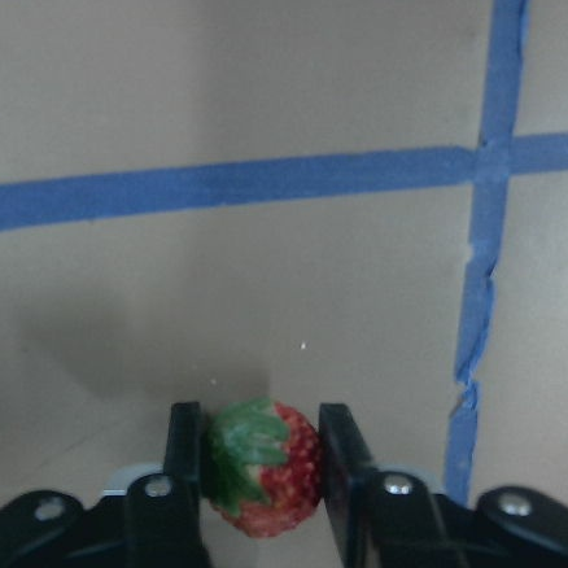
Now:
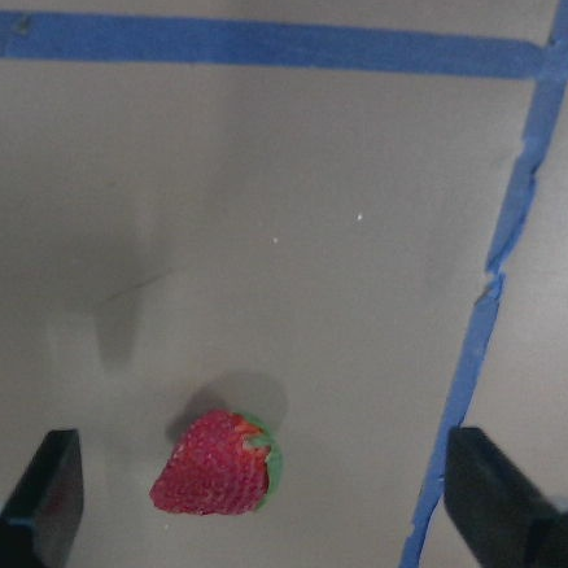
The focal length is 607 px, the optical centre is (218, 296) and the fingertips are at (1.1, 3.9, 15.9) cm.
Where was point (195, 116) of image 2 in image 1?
[101, 271]
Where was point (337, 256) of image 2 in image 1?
[286, 388]
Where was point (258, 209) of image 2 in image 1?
[189, 353]
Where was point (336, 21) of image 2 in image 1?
[239, 156]
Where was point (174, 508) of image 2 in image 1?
out of view
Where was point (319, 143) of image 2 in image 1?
[244, 279]
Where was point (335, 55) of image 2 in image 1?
[245, 190]
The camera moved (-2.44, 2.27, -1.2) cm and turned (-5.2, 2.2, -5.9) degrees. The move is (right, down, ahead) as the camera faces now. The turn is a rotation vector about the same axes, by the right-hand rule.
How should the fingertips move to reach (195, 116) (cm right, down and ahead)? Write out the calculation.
In image 1: (101, 271)
Lens distortion: small
Corrected for the turn = (101, 271) rotated by (5.2, -2.2, 5.9) degrees = (82, 202)
Parallax in x = 82 - 195 = -113 px
Pixels from centre = 82 - 218 = -136 px
Depth = (focal length × move right - pixels from centre × move ahead) / parallax = (607 × (-2.44) - (-136) × (-1.2)) / (-113) = (-1481.08 - 163.2) / (-113) = -1644.28 / (-113) = 14.6 cm
Right of the camera = (x - centre x) × depth / focal length = (195 - 218) × 14.6 / 607 = -0.6 cm
Down from the camera = (y - centre y) × depth / focal length = (116 - 296) × 14.6 / 607 = -4.3 cm
Offset = (right, down, depth) - fingertips = (-0.6, -4.3, 14.6) - (1.1, 3.9, 15.9) = (-1.7, -8.2, -1.3) cm
If I closed now, would that point be between the fingertips? no
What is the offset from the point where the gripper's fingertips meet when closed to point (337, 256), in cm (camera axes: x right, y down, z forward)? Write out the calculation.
In image 1: (286, 388)
Lens distortion: small
Corrected for the turn = (286, 388) rotated by (5.2, -2.2, 5.9) degrees = (255, 337)
Parallax in x = 255 - 337 = -82 px
Pixels from centre = 255 - 218 = 37 px
Depth = (focal length × move right - pixels from centre × move ahead) / parallax = (607 × (-2.44) - 37 × (-1.2)) / (-82) = (-1481.08 - (-44.4)) / (-82) = -1436.68 / (-82) = 17.5 cm
Right of the camera = (x - centre x) × depth / focal length = (337 - 218) × 17.5 / 607 = 3.4 cm
Down from the camera = (y - centre y) × depth / focal length = (256 - 296) × 17.5 / 607 = -1.2 cm
Offset = (right, down, depth) - fingertips = (3.4, -1.2, 17.5) - (1.1, 3.9, 15.9) = (2.3, -5.1, 1.6) cm
If I closed now, would that point be between the fingertips? no
